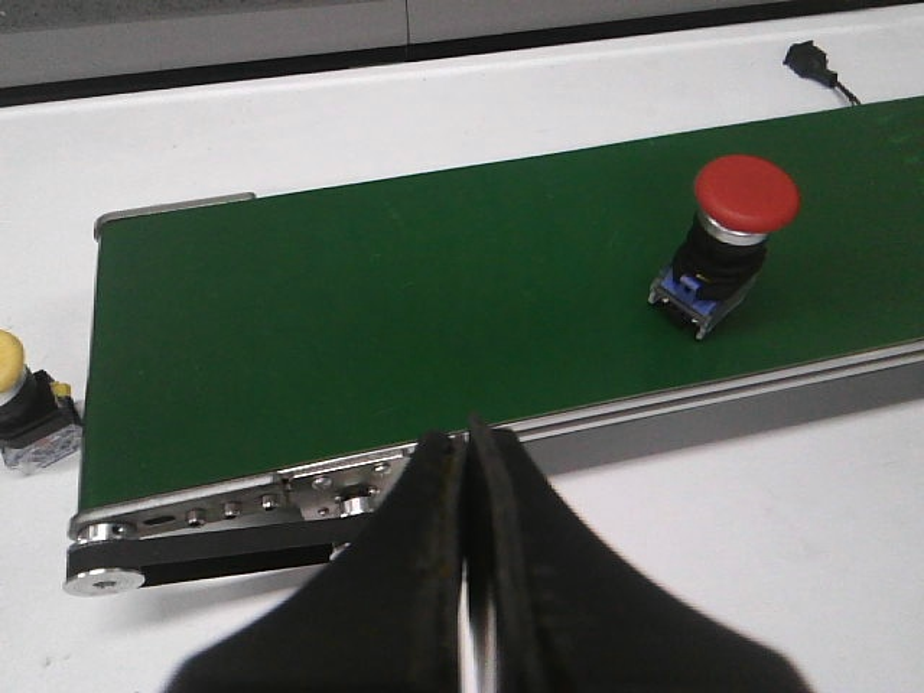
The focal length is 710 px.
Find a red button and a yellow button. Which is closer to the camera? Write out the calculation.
Red button: at (742, 191), depth ≈ 26.5 cm
Yellow button: at (10, 347), depth ≈ 31.1 cm
Comparison: 26.5 < 31.1
Closer to the camera: red button
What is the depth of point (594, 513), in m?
0.35
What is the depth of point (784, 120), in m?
0.40
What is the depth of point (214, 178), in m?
0.47
